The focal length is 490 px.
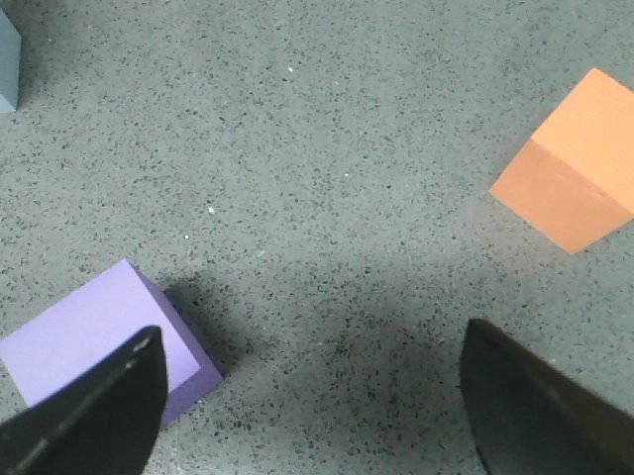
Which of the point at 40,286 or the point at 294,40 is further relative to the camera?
the point at 294,40

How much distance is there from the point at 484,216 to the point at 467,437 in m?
0.123

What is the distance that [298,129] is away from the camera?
0.309m

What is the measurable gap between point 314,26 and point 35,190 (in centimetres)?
20.8

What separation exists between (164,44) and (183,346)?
0.221 m

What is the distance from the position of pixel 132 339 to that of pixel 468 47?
0.307 metres

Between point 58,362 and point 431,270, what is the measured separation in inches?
7.47

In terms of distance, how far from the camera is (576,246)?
0.903 feet

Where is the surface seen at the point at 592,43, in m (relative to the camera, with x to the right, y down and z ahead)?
(0.194, -0.127, 0.341)

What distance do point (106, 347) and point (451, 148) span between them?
224mm

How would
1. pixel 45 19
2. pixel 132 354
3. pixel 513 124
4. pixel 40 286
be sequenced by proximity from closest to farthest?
pixel 132 354
pixel 40 286
pixel 513 124
pixel 45 19

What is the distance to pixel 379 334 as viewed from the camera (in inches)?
10.40

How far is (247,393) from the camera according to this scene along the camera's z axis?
0.826ft

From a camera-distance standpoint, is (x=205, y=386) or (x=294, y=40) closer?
(x=205, y=386)

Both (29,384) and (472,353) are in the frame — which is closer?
(472,353)

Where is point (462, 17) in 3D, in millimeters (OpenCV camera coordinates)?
(104, -147, 347)

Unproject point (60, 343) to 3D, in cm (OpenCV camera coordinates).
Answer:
(-10.2, 4.8, 19.9)

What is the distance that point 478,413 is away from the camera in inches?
4.03

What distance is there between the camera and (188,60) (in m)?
0.326

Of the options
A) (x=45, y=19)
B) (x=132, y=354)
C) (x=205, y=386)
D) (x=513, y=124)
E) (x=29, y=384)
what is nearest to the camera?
(x=132, y=354)

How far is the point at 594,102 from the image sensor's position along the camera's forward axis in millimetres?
245

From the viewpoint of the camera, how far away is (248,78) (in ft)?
1.057

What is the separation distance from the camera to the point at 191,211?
287 mm
